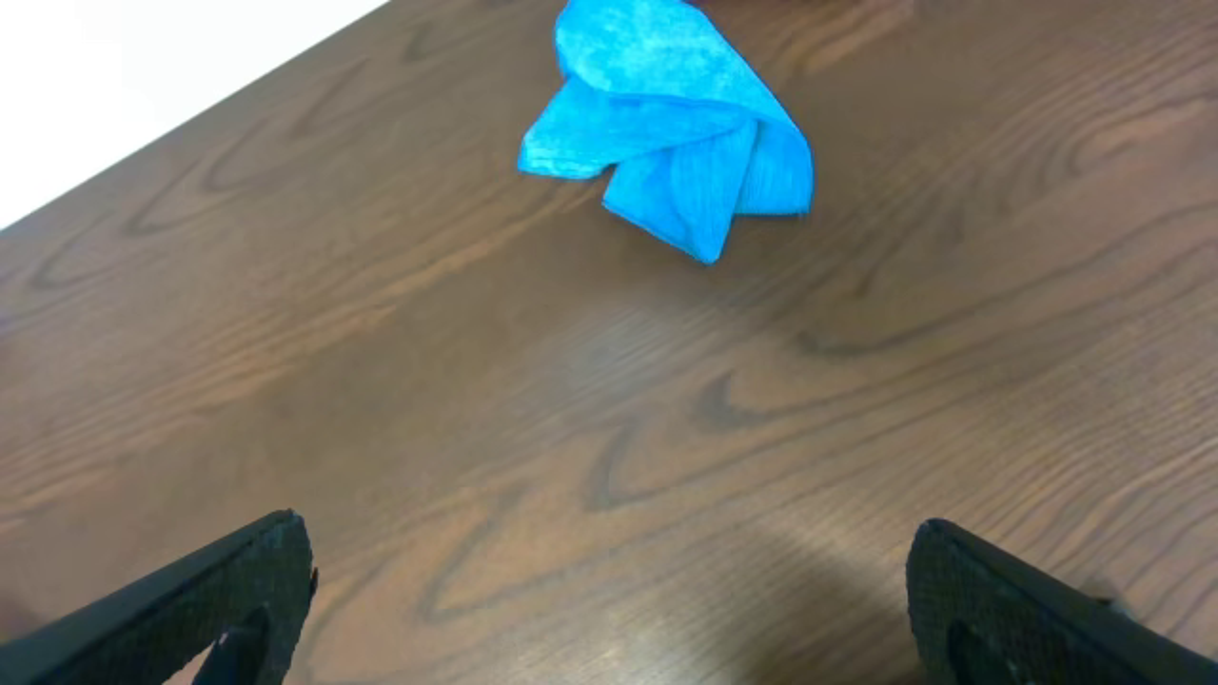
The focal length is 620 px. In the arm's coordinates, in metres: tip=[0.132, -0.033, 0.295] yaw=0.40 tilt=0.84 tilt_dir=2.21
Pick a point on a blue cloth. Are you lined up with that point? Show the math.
Blue cloth: at (667, 111)
Spot straight below the gripper: (734, 583)
Offset right in the image: about -0.025 m
Offset up in the image: about 0.336 m
Image right, in the arm's axes = (cos(yaw), sin(yaw)) = (cos(0.40), sin(0.40)) = (0.921, 0.389)
Image up, in the arm's axes = (-sin(yaw), cos(yaw)) = (-0.389, 0.921)
Move = offset right * image right + offset up * image up = -0.025 * (0.921, 0.389) + 0.336 * (-0.389, 0.921) = (-0.154, 0.300) m
New position = tip + move = (0.132, -0.033) + (-0.154, 0.300) = (-0.022, 0.267) m
Distance to move = sqrt((-0.154)^2 + 0.300^2) = 0.337 m
Lined up (within 0.02 m)? 0.337 >= 0.02, so no
